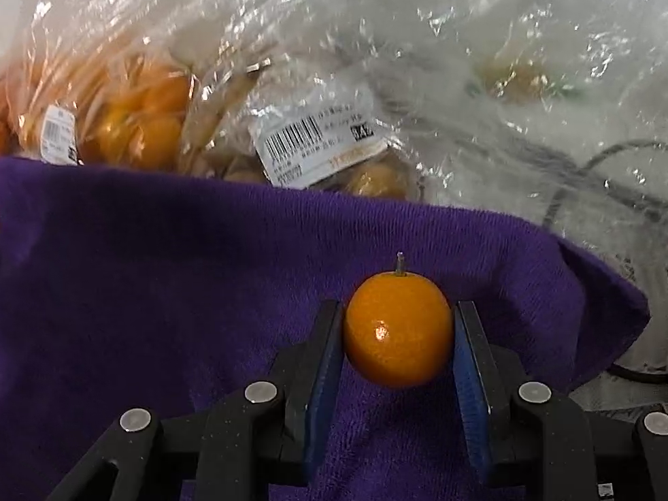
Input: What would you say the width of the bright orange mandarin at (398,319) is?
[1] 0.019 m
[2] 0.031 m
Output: [2]
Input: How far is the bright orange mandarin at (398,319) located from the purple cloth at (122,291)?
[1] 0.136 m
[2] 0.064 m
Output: [1]
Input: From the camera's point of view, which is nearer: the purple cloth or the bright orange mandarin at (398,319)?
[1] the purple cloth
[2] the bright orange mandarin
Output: [2]
